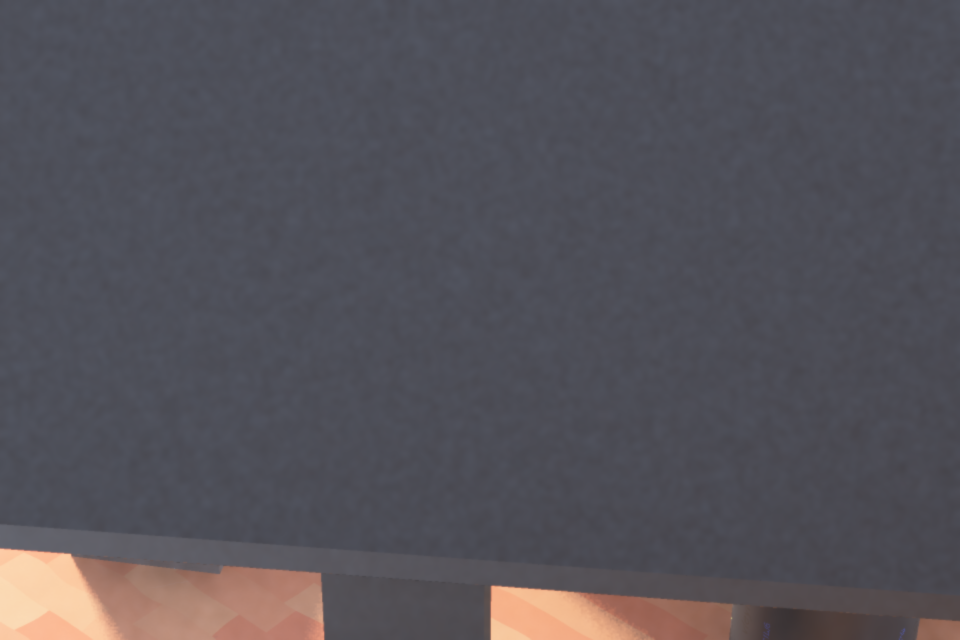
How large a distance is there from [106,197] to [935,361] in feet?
0.809

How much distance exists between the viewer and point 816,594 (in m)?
0.628

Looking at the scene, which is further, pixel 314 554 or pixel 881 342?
pixel 314 554

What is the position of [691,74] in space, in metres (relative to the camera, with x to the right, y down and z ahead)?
(0.057, -0.066, 0.533)

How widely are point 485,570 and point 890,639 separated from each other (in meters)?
0.199

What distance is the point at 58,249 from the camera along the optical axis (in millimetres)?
586

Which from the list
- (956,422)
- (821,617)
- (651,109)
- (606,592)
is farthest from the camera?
(821,617)

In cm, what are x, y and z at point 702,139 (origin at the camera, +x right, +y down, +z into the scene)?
(6.1, -5.0, 54.3)

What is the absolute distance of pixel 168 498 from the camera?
635 mm

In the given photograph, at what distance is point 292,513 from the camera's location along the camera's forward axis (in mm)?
633

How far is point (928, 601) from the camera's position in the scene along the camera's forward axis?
24.60 inches

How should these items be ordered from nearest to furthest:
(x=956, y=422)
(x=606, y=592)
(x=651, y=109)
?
(x=651, y=109) → (x=956, y=422) → (x=606, y=592)

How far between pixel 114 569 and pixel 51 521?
21.7 cm

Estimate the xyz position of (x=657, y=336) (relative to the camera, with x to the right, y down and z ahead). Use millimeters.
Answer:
(52, 5, 580)

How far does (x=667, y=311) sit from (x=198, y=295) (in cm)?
14.0

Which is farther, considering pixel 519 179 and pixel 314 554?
pixel 314 554

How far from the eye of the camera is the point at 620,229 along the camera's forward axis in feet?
1.843

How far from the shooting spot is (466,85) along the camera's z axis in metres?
0.542

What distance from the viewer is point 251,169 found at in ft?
1.851

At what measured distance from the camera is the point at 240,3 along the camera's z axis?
53.6cm

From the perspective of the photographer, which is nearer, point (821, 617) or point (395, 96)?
point (395, 96)

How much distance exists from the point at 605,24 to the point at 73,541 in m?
0.258

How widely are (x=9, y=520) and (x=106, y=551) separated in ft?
0.109
